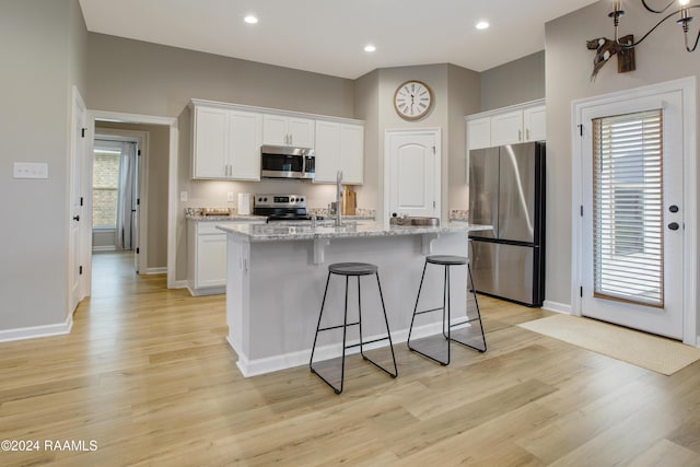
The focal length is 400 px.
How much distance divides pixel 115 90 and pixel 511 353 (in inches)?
193

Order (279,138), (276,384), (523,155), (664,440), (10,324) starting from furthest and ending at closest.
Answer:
(279,138)
(523,155)
(10,324)
(276,384)
(664,440)

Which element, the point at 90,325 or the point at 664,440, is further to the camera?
the point at 90,325

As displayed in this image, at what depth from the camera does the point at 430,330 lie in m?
3.29

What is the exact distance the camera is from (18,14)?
9.89ft

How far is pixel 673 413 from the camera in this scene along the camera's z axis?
6.81 feet

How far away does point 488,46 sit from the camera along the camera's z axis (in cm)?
478

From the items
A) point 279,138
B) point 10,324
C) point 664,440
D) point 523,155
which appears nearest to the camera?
point 664,440

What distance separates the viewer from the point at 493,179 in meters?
4.58

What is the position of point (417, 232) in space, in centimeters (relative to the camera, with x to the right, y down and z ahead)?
(48, -1, 285)

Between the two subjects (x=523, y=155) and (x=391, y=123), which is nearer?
(x=523, y=155)

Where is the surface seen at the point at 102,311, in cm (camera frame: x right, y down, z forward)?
(-242, 76, 393)

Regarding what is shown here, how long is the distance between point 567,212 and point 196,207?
4.21 metres

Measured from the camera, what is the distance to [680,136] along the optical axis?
3.12 m

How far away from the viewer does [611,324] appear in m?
3.61

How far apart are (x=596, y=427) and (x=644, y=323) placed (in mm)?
1924

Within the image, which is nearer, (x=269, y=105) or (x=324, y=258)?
(x=324, y=258)

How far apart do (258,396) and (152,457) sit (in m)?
0.64

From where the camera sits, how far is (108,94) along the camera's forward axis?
4582 mm

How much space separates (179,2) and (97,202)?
6736 millimetres

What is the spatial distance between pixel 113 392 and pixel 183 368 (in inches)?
16.9

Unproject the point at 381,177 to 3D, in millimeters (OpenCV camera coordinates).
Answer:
(434, -776, 5598)

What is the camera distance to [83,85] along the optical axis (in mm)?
4156
